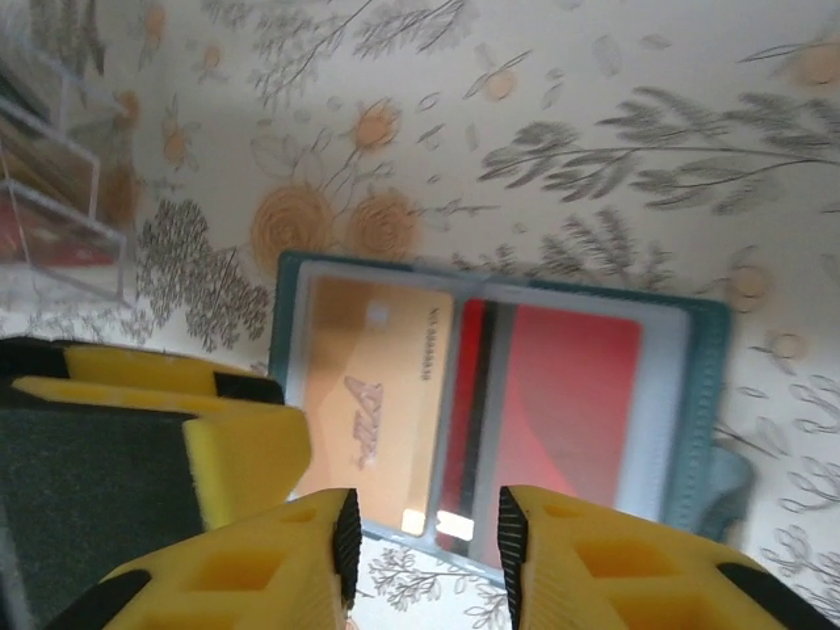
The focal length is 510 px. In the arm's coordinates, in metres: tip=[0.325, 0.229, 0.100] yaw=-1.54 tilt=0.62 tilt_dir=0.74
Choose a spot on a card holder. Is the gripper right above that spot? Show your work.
Card holder: pixel (541, 353)
Going straight down, the gripper lands at: (527, 430)
Error right in the image ≈ 0.005 m
Error up in the image ≈ 0.024 m
Image right, in the arm's axes = (cos(yaw), sin(yaw)) = (cos(-1.54), sin(-1.54)) = (0.031, -1.000)
Image up, in the arm's axes = (-sin(yaw), cos(yaw)) = (1.000, 0.031)
Move = error right × image right + error up × image up = 0.005 × (0.031, -1.000) + 0.024 × (1.000, 0.031) = (0.024, -0.004) m
New position = tip + move = (0.325, 0.229) + (0.024, -0.004) = (0.349, 0.225) m
Distance to move = √(0.024² + (-0.004)²) = 0.024 m
Lined up (within 0.02 m)? 0.024 ≥ 0.02, so no
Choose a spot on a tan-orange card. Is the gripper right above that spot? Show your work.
Tan-orange card: pixel (377, 337)
Going straight down, the gripper lands at: (527, 430)
Error right in the image ≈ -0.053 m
Error up in the image ≈ 0.029 m
Image right, in the arm's axes = (cos(yaw), sin(yaw)) = (cos(-1.54), sin(-1.54)) = (0.031, -1.000)
Image up, in the arm's axes = (-sin(yaw), cos(yaw)) = (1.000, 0.031)
Move = error right × image right + error up × image up = -0.053 × (0.031, -1.000) + 0.029 × (1.000, 0.031) = (0.027, 0.054) m
New position = tip + move = (0.325, 0.229) + (0.027, 0.054) = (0.352, 0.283) m
Distance to move = √(0.027² + 0.054²) = 0.060 m
Lined up (within 0.02 m)? 0.060 ≥ 0.02, so no
